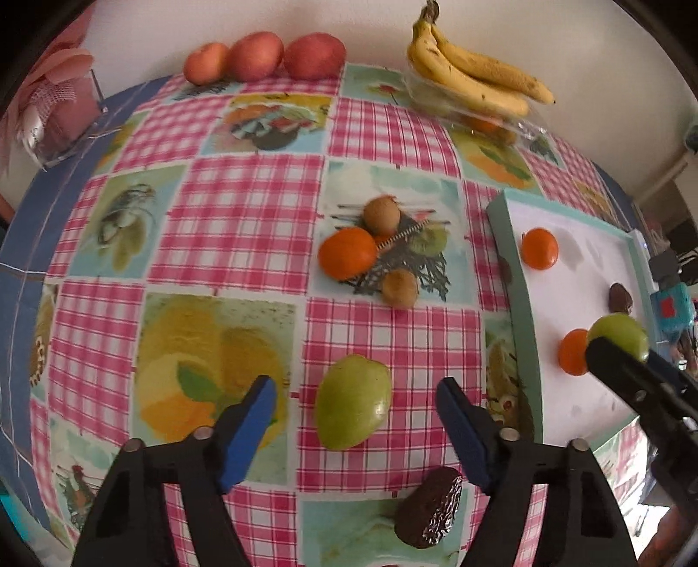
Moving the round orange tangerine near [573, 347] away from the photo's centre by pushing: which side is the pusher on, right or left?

left

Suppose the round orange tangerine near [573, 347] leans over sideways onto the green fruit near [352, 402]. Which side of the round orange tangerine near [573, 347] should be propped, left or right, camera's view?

left

